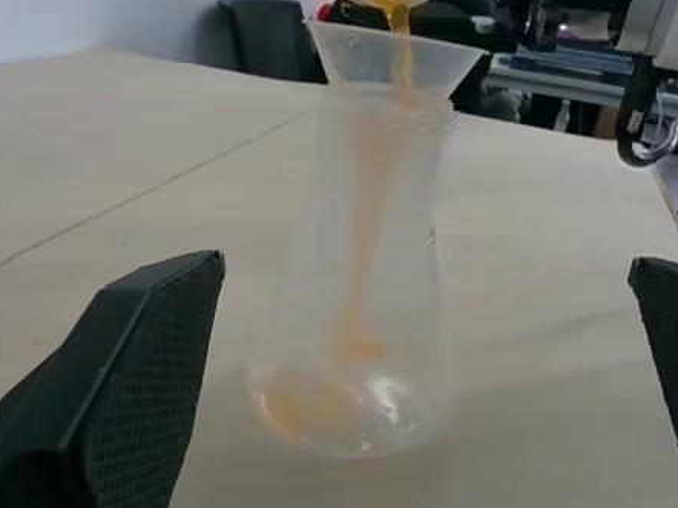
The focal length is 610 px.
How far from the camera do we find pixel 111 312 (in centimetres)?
7.4

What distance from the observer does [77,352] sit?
0.068m

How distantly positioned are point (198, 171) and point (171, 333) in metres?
0.455

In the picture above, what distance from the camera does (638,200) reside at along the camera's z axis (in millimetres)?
573

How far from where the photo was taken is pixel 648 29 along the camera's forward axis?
207 millimetres

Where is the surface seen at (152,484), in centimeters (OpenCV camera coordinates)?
(-2.2, 2.7, 7.4)

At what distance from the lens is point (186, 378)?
0.282 ft

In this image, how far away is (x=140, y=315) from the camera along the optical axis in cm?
7.2

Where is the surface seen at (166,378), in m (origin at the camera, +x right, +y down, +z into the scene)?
(-0.021, 0.015, 0.078)

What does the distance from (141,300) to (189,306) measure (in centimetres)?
1.3

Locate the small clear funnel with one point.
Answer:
[394,59]

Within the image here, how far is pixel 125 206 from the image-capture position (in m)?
0.439

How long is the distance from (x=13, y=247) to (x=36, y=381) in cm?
34.7

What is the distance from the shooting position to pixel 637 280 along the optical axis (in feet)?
0.323

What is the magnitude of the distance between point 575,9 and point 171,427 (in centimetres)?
20.4
